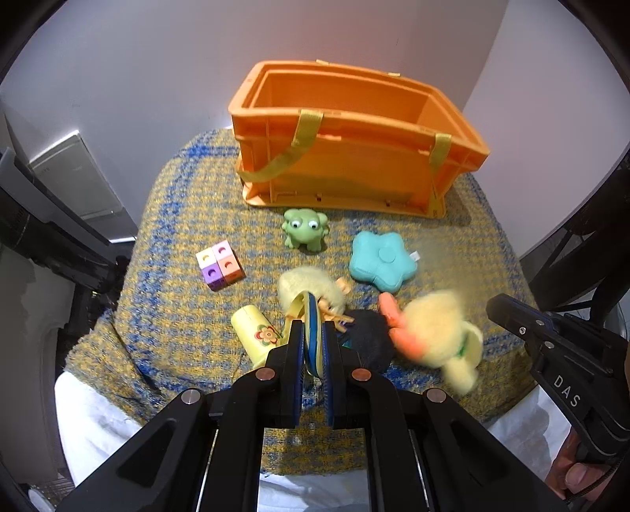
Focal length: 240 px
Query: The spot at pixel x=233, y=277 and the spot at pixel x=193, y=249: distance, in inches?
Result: 2.7
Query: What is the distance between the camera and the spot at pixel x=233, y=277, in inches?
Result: 9.9
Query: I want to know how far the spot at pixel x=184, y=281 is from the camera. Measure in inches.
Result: 9.7
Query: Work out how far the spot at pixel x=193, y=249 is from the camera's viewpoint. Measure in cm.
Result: 26.6
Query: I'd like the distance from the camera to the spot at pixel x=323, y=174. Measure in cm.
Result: 27.2
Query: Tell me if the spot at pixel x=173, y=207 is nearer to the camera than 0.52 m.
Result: Yes
